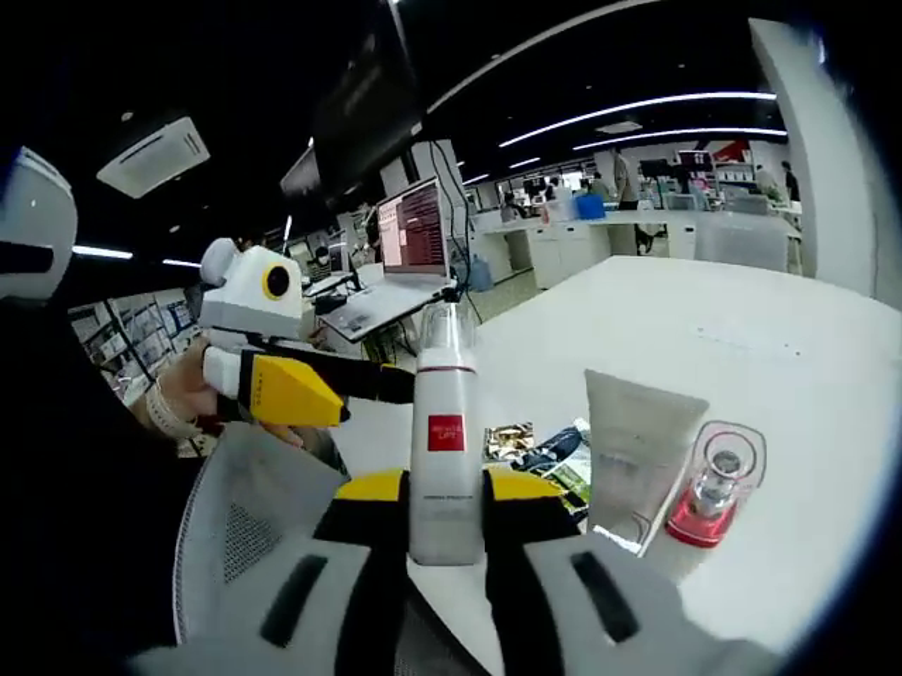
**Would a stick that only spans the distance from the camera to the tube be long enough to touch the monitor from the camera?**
no

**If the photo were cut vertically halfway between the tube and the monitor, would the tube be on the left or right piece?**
right

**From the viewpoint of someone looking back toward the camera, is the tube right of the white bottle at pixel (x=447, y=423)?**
no

